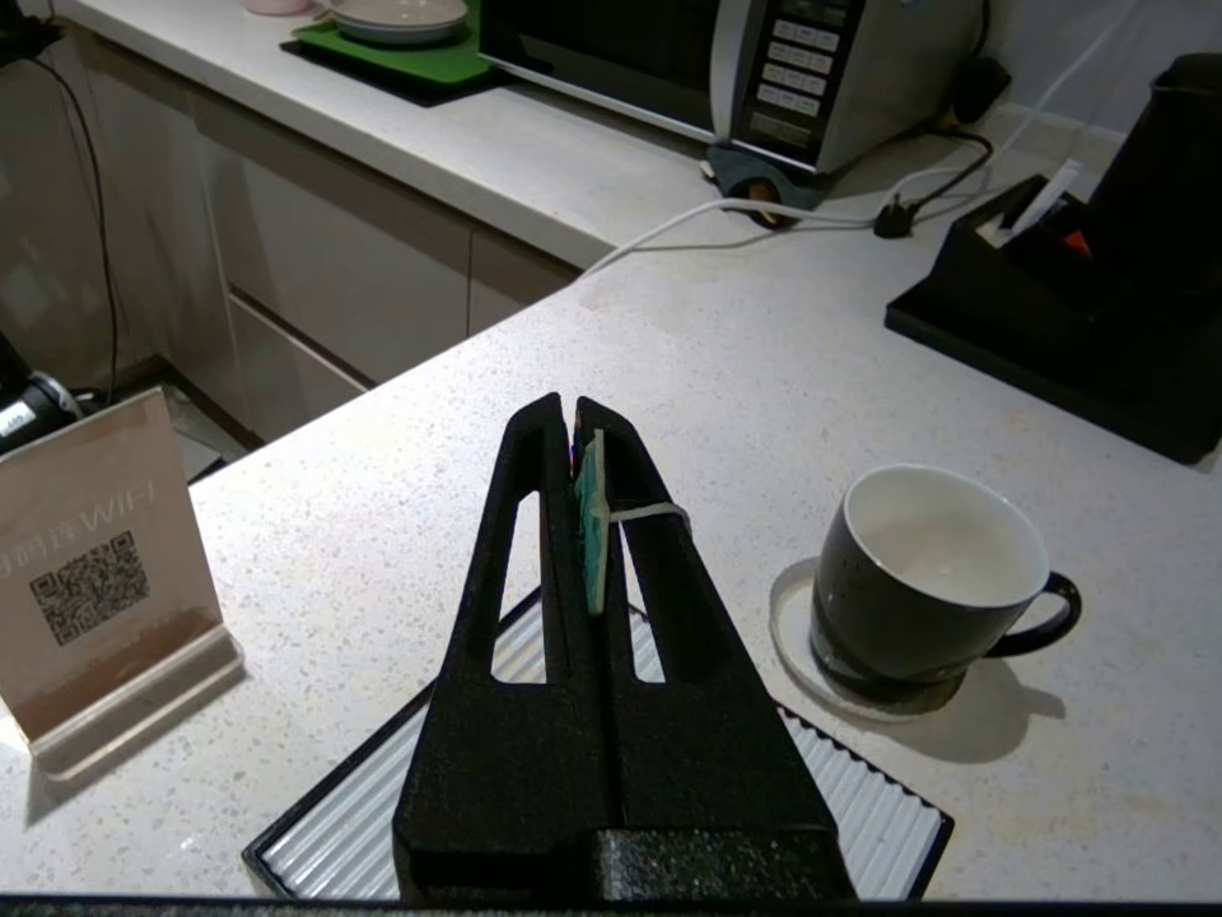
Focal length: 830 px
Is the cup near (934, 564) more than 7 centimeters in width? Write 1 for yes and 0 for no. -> 1
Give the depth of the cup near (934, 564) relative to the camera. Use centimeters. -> It's 41.9 centimeters away.
